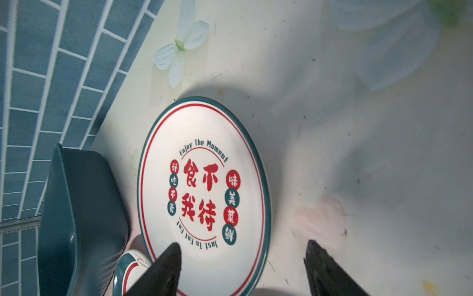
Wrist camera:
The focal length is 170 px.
Relative to the hand, does the top plate @ x=204, y=205 fall on the left or right?
left
Determine the axial distance between the fingertips and the top plate @ x=204, y=205. Report lengths in inches. Digits only.
3.4
